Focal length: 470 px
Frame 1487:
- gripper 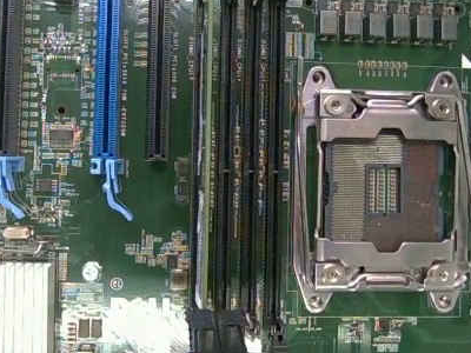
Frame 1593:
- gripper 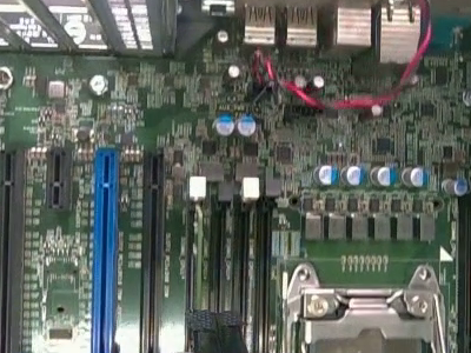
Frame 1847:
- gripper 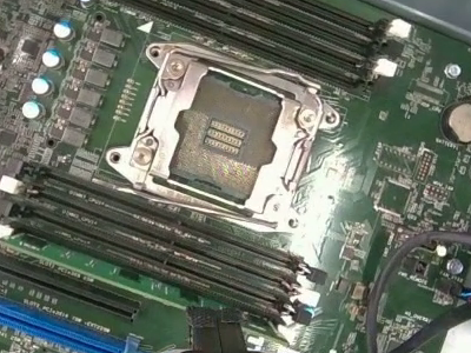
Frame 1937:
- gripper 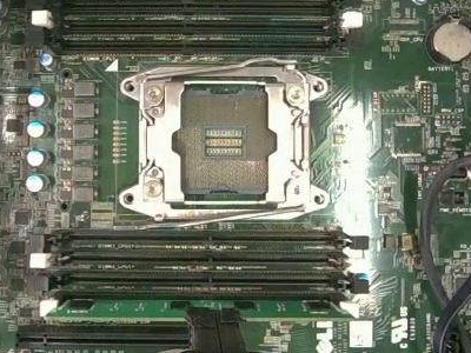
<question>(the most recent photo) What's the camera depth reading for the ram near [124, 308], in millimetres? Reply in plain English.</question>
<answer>The photo places the ram near [124, 308] at a depth of 213 mm.</answer>
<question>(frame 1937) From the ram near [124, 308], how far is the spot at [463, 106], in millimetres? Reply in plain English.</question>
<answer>The 3D distance between the ram near [124, 308] and the spot at [463, 106] comes to 195 mm.</answer>
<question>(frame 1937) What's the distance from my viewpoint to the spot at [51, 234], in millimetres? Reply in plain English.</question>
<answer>The distance between the lens and the spot at [51, 234] is 214 mm.</answer>
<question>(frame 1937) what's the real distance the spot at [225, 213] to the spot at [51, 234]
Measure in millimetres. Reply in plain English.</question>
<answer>The spot at [51, 234] lies at a distance from the spot at [225, 213] of about 84 mm.</answer>
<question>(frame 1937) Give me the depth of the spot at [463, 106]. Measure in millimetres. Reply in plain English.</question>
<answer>The distance between the lens and the spot at [463, 106] is 243 mm.</answer>
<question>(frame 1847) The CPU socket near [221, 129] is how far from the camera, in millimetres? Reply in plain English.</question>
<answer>The CPU socket near [221, 129] sits 231 mm from the camera.</answer>
